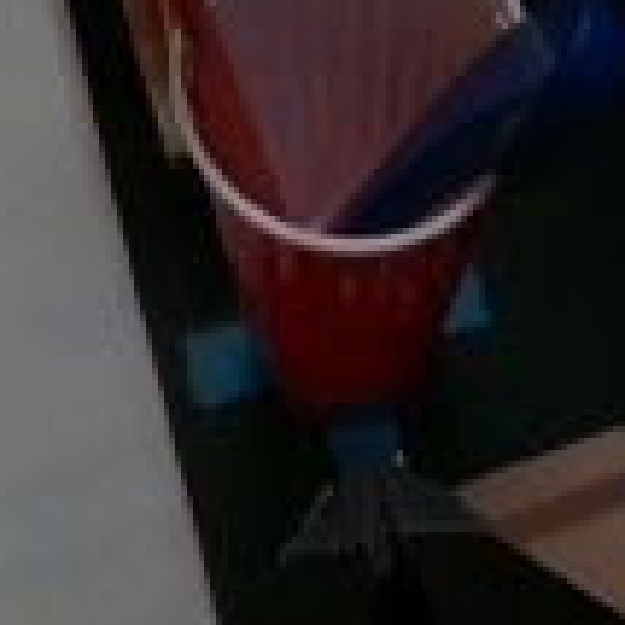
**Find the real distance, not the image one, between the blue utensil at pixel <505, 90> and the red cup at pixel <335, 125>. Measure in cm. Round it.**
Around 12 cm.

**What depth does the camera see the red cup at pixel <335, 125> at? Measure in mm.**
315 mm or so.

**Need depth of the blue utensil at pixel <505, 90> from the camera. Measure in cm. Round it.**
That's 20 cm.

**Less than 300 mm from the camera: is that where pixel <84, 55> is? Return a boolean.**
False

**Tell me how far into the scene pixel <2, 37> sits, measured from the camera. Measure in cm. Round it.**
Maybe 40 cm.

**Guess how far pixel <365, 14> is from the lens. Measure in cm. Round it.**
The camera is 29 cm from pixel <365, 14>.

